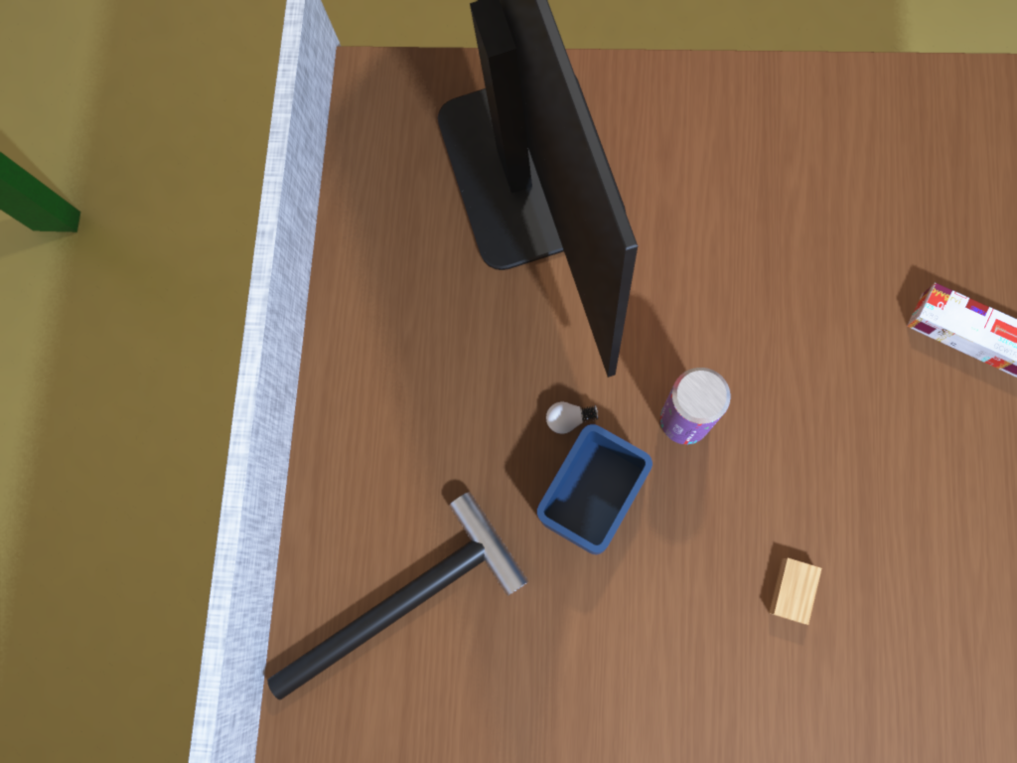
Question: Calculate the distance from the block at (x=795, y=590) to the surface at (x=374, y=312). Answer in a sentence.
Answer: Taking depth into account, the block at (x=795, y=590) and the surface at (x=374, y=312) are 20.9 inches apart.

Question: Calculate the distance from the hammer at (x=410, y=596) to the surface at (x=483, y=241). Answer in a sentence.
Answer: Taking depth into account, the hammer at (x=410, y=596) and the surface at (x=483, y=241) are 15.5 inches apart.

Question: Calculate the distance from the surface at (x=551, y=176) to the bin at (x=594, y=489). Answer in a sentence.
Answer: Taking depth into account, the surface at (x=551, y=176) and the bin at (x=594, y=489) are 13.0 inches apart.

